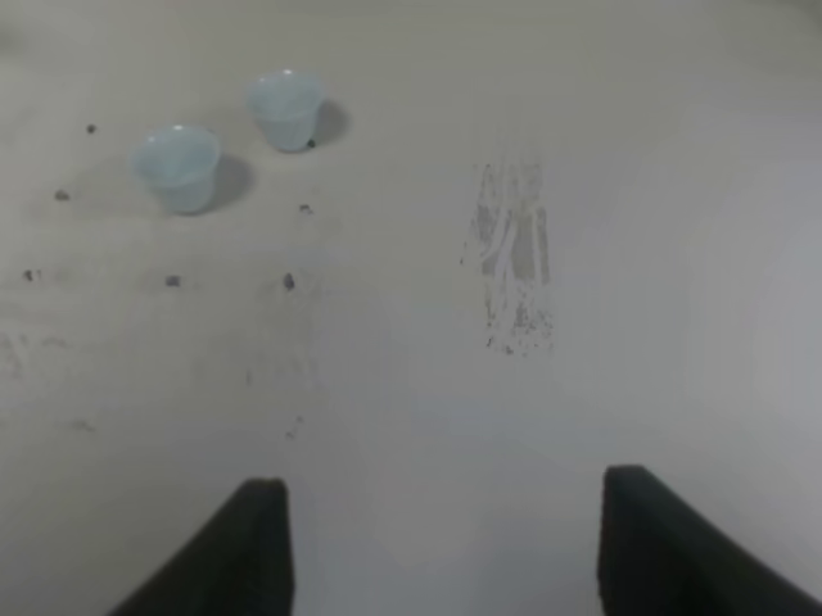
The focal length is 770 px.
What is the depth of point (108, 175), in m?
0.54
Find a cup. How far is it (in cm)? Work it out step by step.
Pixel: (175, 161)
Opposite edges: (175, 126), (175, 213)
Size in the image = 213 − 126 = 87 px
Real size ≈ 5.6 cm
Distance from the camera = focal length × real size ÷ size in the image = 770 × 5.6 ÷ 87 = 49.6 cm
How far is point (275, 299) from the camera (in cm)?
46.9
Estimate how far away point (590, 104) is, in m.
0.58
